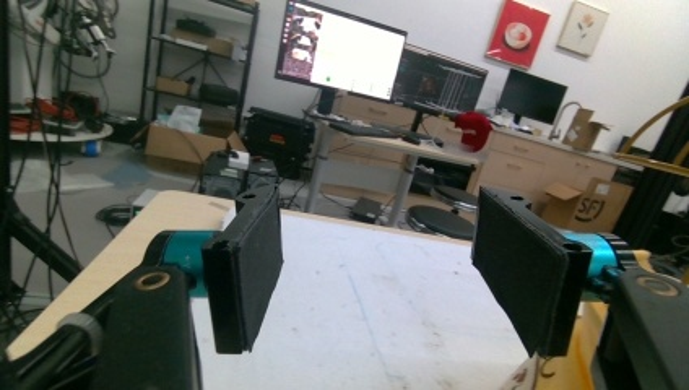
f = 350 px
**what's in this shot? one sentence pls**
A black two-jaw gripper is held open over a white-topped table, with a cluttered lab behind it that has monitors, shelves and cardboard boxes.

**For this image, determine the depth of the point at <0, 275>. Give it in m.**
Along the camera's viewing axis, the point at <0, 275> is 0.995 m out.

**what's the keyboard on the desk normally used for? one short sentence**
It's used for typing text and commands into a computer.

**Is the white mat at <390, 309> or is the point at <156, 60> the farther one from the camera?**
For the white mat at <390, 309> versus the point at <156, 60>, the deeper object is the point at <156, 60>.

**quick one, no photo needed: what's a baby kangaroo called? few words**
A joey

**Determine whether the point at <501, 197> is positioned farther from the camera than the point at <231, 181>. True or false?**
False

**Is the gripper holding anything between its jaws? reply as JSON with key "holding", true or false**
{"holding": false}

